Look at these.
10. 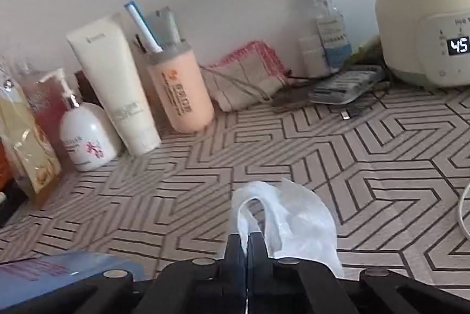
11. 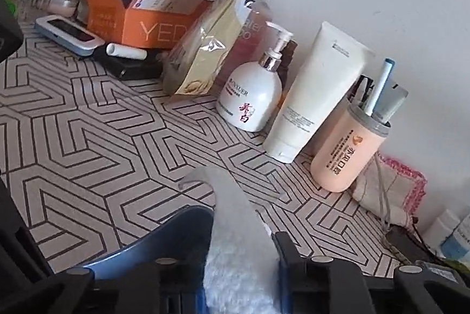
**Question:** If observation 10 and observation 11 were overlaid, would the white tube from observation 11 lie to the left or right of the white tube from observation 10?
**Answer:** right

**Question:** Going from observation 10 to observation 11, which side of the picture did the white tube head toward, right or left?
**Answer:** right

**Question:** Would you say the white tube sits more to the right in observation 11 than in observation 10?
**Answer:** yes

